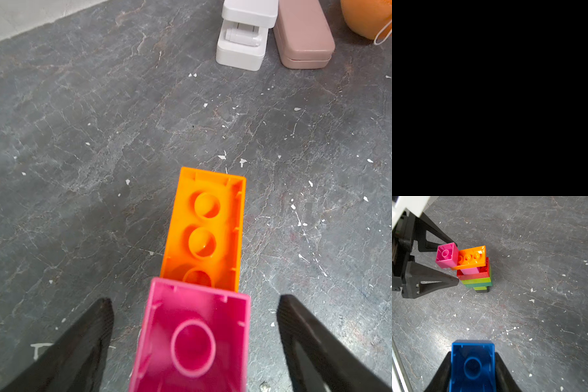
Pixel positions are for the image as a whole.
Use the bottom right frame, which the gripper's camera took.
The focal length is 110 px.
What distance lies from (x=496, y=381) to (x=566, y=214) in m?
0.416

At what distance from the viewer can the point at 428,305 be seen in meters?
0.319

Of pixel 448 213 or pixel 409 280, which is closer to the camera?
pixel 409 280

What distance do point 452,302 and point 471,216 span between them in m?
0.308

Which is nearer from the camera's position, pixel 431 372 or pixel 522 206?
pixel 431 372

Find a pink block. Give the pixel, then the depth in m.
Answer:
(476, 270), 0.198 m

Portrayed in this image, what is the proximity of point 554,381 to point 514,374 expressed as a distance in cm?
7.0

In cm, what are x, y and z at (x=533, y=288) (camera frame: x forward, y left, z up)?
(28.4, -10.2, 1.3)

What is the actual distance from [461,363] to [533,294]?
23.9 centimetres

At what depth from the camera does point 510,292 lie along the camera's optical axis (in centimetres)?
29.0

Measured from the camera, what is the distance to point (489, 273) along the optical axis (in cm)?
22.6

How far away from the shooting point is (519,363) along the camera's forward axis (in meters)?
0.240

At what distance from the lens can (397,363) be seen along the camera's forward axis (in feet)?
0.916

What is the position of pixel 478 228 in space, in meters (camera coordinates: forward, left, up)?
(0.380, 0.043, 0.211)

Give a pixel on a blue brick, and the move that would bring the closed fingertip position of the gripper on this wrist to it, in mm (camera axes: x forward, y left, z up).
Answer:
(472, 367), offset (-13, 0, -1)

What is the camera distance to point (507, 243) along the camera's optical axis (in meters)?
0.338

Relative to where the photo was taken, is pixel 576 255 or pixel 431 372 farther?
pixel 576 255

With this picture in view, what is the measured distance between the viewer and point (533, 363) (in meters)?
0.236

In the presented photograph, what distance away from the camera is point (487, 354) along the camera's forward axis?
8.3 centimetres
